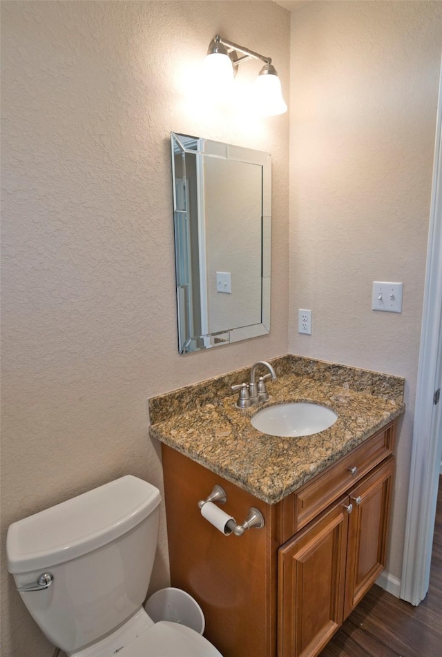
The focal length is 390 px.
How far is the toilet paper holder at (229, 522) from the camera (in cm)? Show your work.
Edges: (208, 495), (262, 528)
Actual size ≈ 17.1 cm
Size in the image = √((262 − 208)² + (528 − 495)²) = 63 px
Depth = focal length × actual size ÷ size in the image = 390 × 17.1 ÷ 63 = 105.9 cm
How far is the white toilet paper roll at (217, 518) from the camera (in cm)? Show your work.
Edges: (200, 510), (229, 533)
Actual size ≈ 10.3 cm
Size in the image = √((229 − 200)² + (533 − 510)²) = 37 px
Depth = focal length × actual size ÷ size in the image = 390 × 10.3 ÷ 37 = 108.6 cm
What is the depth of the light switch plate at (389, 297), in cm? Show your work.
Edges: (387, 281), (387, 312)
Actual size ≈ 12.0 cm
Size in the image = 312 − 281 = 31 px
Depth = focal length × actual size ÷ size in the image = 390 × 12.0 ÷ 31 = 151.0 cm
